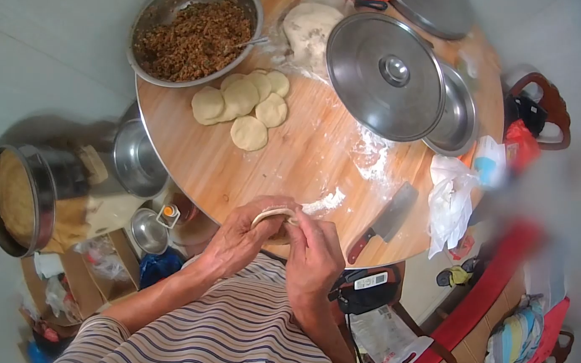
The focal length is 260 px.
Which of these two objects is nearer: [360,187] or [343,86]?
[343,86]

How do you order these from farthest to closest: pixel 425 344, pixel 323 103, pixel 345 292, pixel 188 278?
1. pixel 345 292
2. pixel 425 344
3. pixel 323 103
4. pixel 188 278

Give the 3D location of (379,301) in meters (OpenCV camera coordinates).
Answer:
(0.409, 0.516, 1.004)

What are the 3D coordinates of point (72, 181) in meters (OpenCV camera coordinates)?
(-0.738, -0.005, 0.655)

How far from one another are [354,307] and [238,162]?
77.6cm

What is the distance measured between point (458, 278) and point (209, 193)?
1.766 metres

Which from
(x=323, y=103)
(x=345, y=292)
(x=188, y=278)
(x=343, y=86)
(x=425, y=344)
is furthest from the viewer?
(x=345, y=292)

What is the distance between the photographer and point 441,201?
0.689 m

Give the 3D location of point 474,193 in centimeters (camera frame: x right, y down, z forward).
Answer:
(65.3, 3.5, 74.0)

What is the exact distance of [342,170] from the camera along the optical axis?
689 millimetres

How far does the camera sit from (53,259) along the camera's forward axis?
0.928m

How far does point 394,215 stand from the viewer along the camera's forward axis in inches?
27.93

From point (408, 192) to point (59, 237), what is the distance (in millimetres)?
1119

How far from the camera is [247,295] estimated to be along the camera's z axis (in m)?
0.371

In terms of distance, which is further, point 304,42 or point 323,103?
point 323,103

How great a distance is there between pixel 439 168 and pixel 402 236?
23.1 cm

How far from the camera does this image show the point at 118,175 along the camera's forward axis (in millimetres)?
950

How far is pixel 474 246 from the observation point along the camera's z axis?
142.5 cm

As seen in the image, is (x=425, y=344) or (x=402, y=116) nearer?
(x=402, y=116)

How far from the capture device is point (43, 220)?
0.498 m

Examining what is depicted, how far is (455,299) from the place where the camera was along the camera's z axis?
1.437 metres

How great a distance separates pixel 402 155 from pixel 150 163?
1.077m

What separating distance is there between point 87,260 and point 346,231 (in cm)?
147.6
